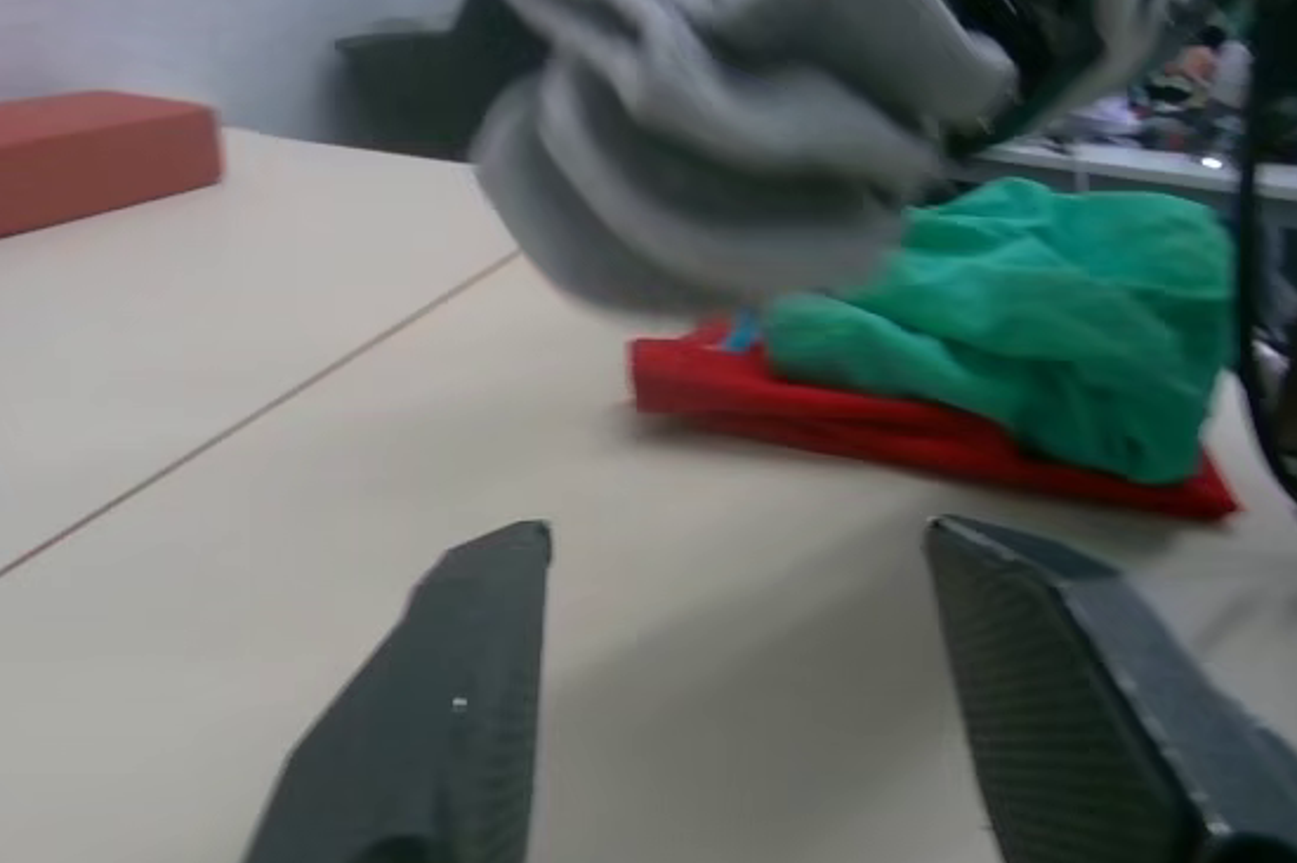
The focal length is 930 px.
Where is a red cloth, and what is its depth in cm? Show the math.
Location: (727, 392)
Edges: (630, 355), (1227, 513)
Apparent size = √((1227 − 630)² + (513 − 355)²) = 618 px
Physical size ≈ 23.0 cm
Distance = focal length × physical size ÷ apparent size = 930 × 23.0 ÷ 618 = 34.6 cm
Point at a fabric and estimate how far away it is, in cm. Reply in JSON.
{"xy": [1069, 319], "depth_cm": 33.1}
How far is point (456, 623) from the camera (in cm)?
7.1
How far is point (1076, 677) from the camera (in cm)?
6.6
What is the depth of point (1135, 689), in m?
0.062
